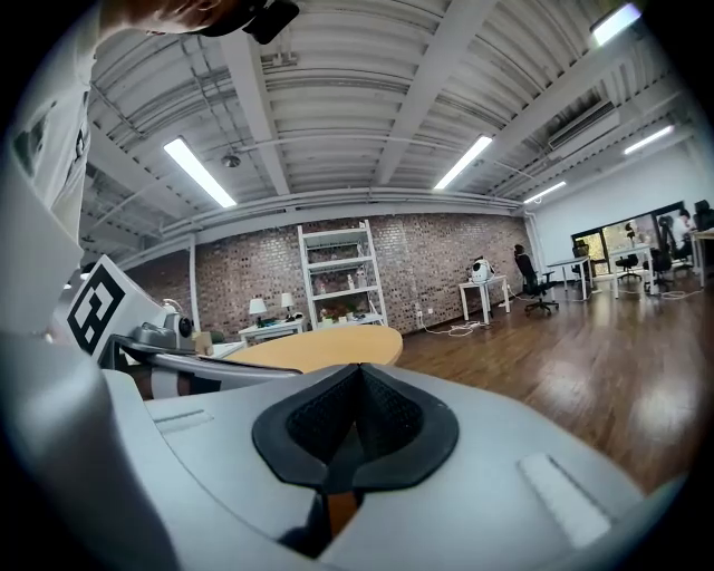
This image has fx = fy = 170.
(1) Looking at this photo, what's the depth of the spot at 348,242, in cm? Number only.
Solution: 286.8
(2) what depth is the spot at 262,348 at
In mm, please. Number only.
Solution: 951
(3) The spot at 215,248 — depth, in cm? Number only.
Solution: 254.7
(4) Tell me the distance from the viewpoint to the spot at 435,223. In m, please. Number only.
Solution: 3.311
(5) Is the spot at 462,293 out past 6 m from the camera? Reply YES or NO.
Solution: NO
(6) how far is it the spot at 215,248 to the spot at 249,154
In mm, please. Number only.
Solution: 1816
